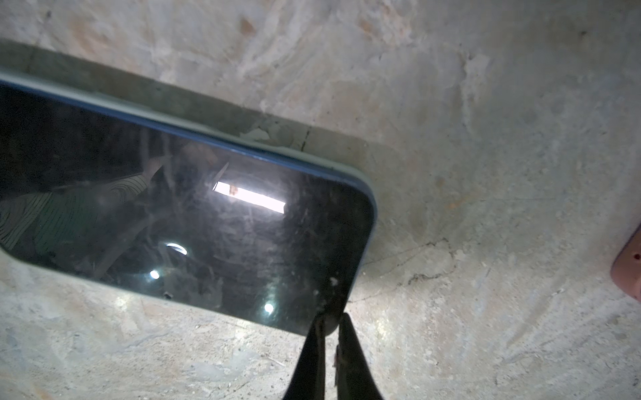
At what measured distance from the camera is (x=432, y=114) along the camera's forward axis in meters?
0.082

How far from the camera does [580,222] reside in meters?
0.096

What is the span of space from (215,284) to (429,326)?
4.13 inches

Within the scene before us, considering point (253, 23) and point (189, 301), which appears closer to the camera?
point (253, 23)

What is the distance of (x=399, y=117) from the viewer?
8.3cm

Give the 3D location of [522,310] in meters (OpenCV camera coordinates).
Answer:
(0.096, 0.053, 0.112)

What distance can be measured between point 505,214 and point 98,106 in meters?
0.153

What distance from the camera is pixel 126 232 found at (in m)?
0.085

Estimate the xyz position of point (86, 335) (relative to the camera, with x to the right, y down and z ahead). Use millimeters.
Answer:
(-132, 70, 122)

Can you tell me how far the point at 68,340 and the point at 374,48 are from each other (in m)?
0.204

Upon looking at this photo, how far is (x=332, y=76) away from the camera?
79mm

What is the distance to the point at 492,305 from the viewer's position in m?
0.111

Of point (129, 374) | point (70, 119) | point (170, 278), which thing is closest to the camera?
point (70, 119)

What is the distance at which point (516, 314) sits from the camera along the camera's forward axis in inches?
4.45

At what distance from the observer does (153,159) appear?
2.94 inches

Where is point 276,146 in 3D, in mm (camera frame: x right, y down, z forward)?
(-20, -18, 87)

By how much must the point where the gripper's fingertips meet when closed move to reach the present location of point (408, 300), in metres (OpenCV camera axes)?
(0.039, -0.003, 0.016)

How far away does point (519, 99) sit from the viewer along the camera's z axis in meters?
0.080

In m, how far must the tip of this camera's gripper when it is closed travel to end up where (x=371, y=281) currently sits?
0.028

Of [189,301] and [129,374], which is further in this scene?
[129,374]

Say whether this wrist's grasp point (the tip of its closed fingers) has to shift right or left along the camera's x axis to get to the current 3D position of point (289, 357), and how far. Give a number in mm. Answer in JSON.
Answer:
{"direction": "left", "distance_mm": 21}

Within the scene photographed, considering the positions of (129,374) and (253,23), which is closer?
(253,23)

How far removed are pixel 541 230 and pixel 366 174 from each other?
0.080m

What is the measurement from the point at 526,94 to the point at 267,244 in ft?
0.348

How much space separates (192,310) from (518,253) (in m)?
0.159

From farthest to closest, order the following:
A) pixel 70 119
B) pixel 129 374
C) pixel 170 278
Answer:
1. pixel 129 374
2. pixel 170 278
3. pixel 70 119

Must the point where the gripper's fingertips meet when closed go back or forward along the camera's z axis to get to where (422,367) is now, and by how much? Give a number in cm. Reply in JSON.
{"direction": "forward", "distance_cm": 3.2}
